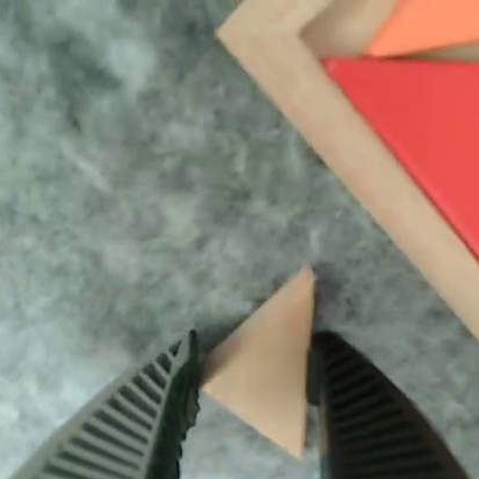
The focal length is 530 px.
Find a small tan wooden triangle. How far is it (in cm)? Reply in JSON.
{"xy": [266, 375], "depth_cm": 11.1}
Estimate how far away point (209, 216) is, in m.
0.105
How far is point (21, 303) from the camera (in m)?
0.112
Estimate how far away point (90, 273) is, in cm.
10.9
